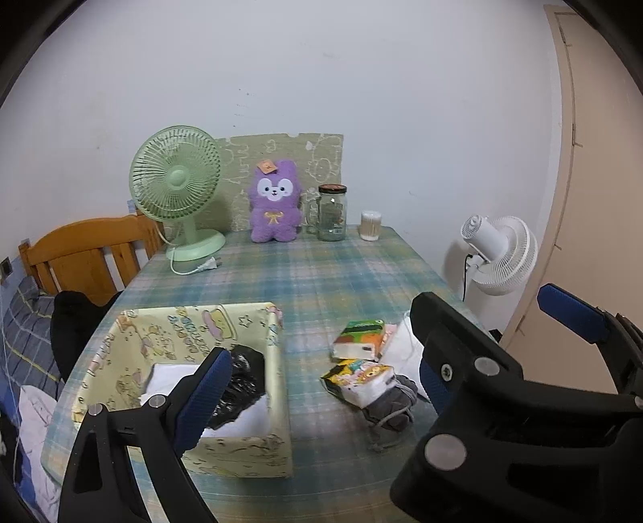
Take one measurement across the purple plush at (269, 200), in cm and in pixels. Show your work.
Physical size ≈ 12.9 cm
Endpoints: (249, 201), (299, 200)
Apparent size = sqrt((299 - 249)^2 + (201 - 200)^2) = 50 px
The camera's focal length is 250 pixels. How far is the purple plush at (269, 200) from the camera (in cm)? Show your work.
Distance from the camera = focal length * physical size / apparent size = 250 * 12.9 / 50 = 64.5 cm
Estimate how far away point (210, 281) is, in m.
0.465
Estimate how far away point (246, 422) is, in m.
0.220
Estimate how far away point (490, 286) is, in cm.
66.0
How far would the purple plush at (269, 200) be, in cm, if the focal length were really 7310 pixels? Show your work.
Distance from the camera = focal length * physical size / apparent size = 7310 * 12.9 / 50 = 1886.0 cm
